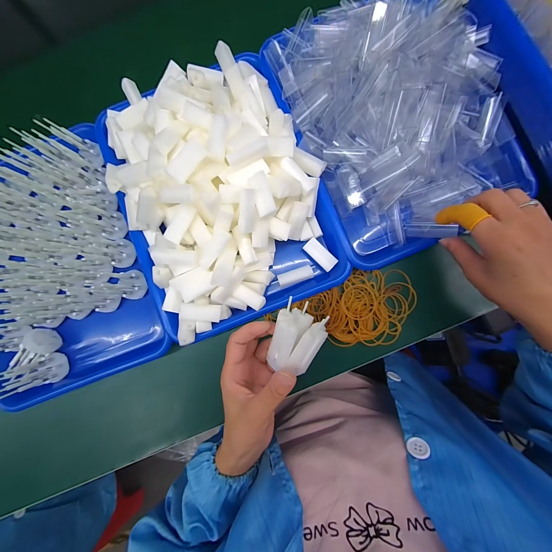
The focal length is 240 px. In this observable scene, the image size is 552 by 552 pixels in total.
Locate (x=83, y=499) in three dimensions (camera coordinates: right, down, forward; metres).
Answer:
(-0.598, 0.695, 0.757)

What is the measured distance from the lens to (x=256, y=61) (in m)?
0.32

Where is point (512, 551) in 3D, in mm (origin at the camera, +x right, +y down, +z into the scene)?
(159, 185, 164)

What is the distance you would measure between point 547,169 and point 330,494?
0.44 m

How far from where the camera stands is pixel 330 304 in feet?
1.02

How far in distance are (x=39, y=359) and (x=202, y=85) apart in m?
0.40

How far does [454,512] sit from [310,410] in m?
0.19

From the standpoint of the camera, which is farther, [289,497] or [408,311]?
[408,311]

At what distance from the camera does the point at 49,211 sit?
337 millimetres

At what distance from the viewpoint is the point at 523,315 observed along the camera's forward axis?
0.717 feet

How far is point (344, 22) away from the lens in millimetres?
289

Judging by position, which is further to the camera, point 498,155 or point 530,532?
point 498,155

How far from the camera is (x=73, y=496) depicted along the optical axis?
727 mm

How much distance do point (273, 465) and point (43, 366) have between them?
31.7cm

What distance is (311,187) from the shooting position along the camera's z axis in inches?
10.96

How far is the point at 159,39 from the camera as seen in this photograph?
1343 millimetres

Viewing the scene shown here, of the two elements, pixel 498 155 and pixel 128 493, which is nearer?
pixel 498 155

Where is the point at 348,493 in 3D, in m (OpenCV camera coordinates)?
(0.067, 0.202, 0.226)

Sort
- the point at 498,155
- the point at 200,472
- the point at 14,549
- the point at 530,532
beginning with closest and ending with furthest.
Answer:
the point at 530,532
the point at 200,472
the point at 498,155
the point at 14,549

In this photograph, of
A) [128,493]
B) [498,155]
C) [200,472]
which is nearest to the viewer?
[200,472]

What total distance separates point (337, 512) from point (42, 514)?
89.3cm

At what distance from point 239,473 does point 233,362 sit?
0.395ft

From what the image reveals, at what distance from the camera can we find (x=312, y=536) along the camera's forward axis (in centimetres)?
20.6
